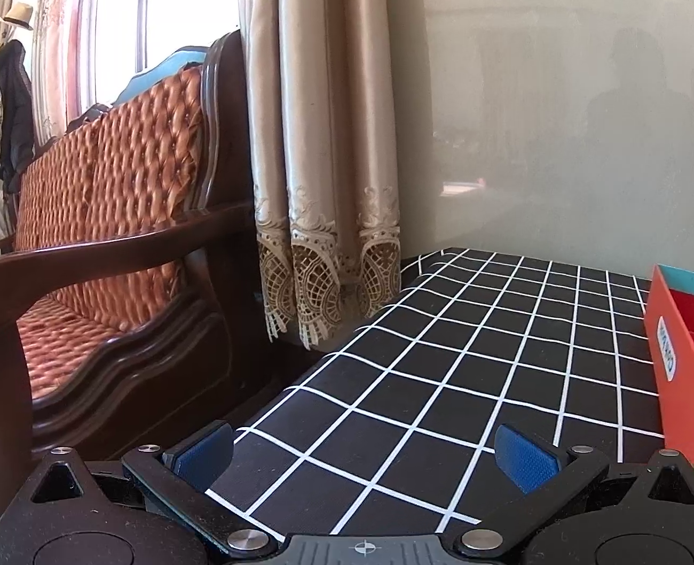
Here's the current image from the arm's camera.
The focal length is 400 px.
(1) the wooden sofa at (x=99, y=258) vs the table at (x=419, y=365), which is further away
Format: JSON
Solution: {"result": "wooden sofa"}
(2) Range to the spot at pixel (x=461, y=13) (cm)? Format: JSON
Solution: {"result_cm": 48.9}
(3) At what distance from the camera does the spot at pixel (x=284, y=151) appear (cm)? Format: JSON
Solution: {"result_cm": 52.3}
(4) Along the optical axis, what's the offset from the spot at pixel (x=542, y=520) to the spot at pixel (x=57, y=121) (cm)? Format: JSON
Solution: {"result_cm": 118.5}
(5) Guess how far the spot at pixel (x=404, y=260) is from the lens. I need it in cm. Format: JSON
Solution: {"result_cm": 63.5}
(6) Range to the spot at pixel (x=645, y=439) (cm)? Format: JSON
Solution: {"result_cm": 16.8}
